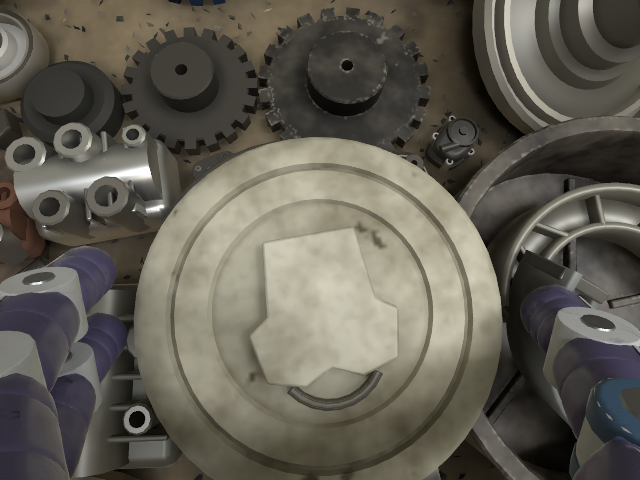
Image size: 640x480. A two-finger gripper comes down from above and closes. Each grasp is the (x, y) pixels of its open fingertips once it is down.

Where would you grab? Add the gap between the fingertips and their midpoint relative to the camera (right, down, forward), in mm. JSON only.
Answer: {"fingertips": [[286, 69], [404, 90]], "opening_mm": 62, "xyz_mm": [13, -83, 204]}

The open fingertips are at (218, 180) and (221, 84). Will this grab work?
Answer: No

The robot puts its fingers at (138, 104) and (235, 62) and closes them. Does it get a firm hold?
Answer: Yes

